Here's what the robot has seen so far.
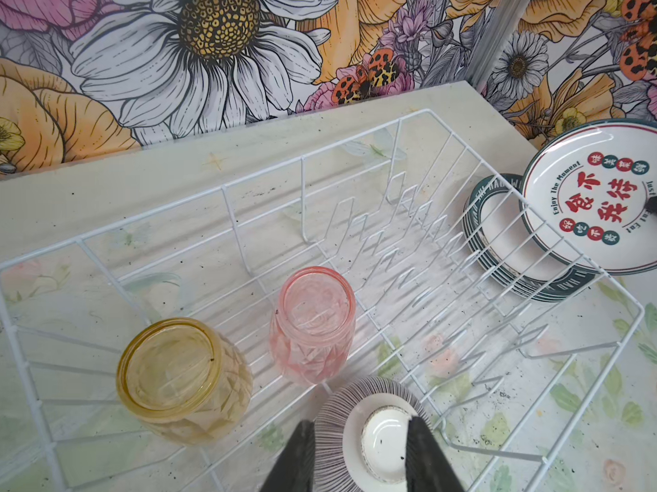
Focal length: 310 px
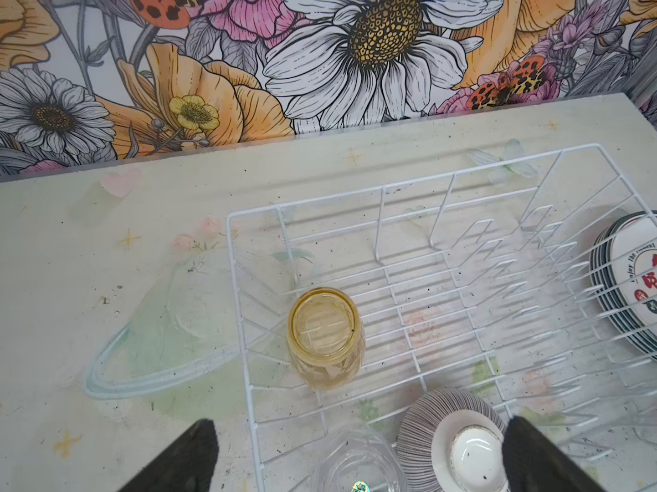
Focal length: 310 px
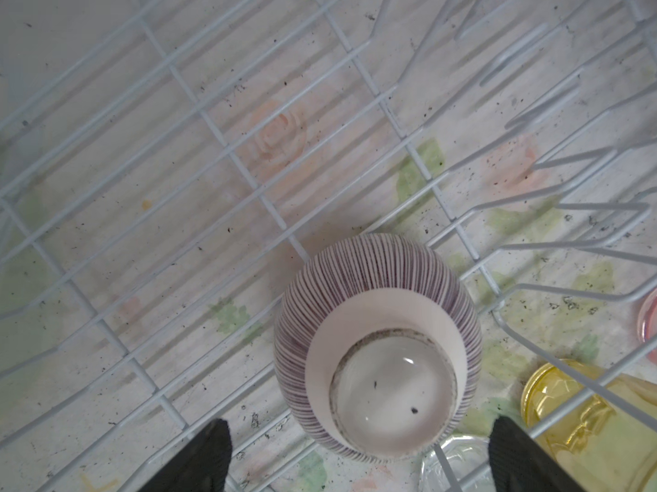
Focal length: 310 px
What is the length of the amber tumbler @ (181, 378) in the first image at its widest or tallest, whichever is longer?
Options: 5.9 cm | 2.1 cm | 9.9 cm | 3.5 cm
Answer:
9.9 cm
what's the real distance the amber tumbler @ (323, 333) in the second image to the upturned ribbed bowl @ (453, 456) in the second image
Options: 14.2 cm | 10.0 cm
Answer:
14.2 cm
